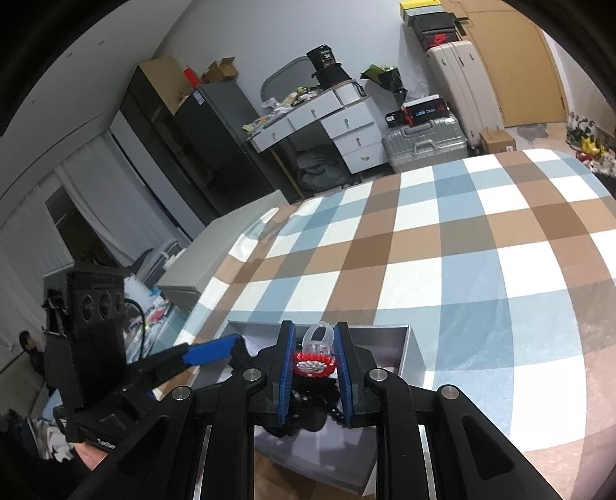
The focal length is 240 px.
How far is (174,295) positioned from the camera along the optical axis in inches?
23.68

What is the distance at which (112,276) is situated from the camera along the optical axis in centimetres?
14.2

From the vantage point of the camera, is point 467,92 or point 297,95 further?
point 297,95

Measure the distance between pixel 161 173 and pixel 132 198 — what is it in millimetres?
724

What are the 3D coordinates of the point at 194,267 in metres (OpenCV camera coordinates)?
(-0.296, 0.000, 0.535)

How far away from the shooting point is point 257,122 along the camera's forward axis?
1.748m

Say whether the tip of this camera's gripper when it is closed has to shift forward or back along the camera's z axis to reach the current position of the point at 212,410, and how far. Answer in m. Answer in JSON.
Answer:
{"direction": "back", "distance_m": 0.065}

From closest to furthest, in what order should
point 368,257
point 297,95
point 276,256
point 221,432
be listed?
point 221,432, point 368,257, point 276,256, point 297,95

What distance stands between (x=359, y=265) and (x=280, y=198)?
41.5 centimetres

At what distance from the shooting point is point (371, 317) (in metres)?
0.223

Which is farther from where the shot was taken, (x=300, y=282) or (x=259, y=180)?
(x=259, y=180)

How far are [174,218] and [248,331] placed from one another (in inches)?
129.43

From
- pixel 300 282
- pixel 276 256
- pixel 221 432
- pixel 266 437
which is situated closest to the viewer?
pixel 221 432

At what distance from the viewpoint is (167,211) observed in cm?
275.1

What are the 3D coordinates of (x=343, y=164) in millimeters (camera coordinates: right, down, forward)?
(230, -809, 1736)

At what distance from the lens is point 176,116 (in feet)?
5.264

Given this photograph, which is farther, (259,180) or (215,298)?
(259,180)

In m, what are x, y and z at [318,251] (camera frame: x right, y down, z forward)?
(0.007, -0.024, 0.368)

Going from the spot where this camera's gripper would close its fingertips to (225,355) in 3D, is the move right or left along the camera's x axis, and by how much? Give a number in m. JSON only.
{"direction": "left", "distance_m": 0.081}

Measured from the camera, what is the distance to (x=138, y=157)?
2179 millimetres

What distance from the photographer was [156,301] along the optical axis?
940 millimetres

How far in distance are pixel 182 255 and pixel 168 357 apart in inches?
27.50

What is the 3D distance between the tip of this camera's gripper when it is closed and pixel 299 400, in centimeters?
7.1

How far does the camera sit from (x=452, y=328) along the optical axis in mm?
167

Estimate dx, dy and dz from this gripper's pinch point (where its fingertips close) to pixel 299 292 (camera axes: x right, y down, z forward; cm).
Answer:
(-2.1, -0.2, 18.6)

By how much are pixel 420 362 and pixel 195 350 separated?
7.09 inches

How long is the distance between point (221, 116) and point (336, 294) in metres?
1.968
